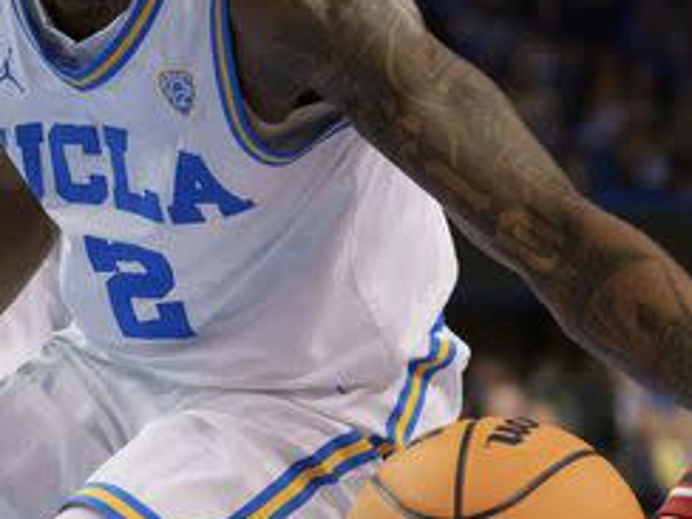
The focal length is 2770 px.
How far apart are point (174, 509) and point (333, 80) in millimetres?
625

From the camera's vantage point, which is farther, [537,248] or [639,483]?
[639,483]

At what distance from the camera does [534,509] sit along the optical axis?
3.63 meters

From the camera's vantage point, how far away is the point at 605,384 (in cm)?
1651

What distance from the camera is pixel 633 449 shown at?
15347mm

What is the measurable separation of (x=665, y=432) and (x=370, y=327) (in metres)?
11.9

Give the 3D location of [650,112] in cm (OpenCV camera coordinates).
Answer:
(236, -114, 2136)

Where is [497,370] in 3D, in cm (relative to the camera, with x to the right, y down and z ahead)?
(102, 74, 1868)

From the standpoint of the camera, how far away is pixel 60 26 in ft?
12.9

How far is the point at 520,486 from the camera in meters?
3.65

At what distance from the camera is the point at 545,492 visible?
3.65 m

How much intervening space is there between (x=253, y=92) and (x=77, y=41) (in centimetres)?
28

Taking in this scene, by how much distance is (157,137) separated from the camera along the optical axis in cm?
387

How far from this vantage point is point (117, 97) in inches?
152

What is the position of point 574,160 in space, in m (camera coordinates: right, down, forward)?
(1.67, -0.72, 20.22)

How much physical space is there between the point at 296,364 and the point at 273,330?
0.20 ft

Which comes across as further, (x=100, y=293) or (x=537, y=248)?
(x=100, y=293)

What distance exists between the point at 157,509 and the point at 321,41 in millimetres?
669

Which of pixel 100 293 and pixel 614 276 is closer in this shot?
pixel 614 276

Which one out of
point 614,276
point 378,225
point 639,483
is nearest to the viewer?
point 614,276

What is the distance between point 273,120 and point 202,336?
38 centimetres

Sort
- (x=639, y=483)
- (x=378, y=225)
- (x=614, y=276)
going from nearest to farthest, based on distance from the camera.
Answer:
(x=614, y=276) < (x=378, y=225) < (x=639, y=483)

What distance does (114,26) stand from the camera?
3809 mm
